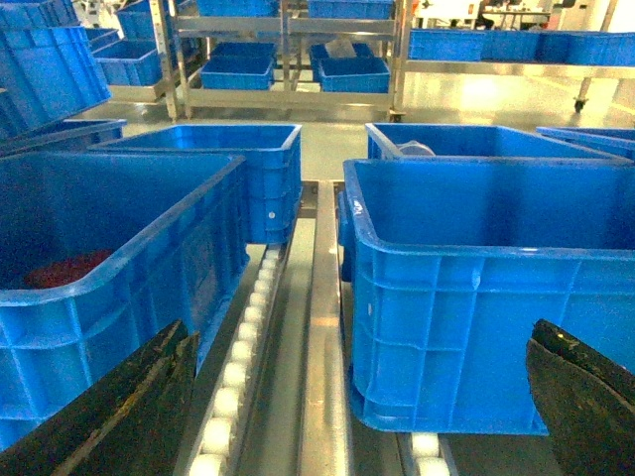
Ranking pixel (26,324) and pixel (375,322) by depth, the farther comes out as pixel (375,322).
Pixel (270,269) lies at roughly 63.6 centimetres from the camera.
The distance from the camera to pixel (246,265) comes out to 62.8 centimetres.
Measured from the camera, pixel (76,133) is 83.2 centimetres away.
Pixel (228,168) lies at roughly 49.8 centimetres from the camera.
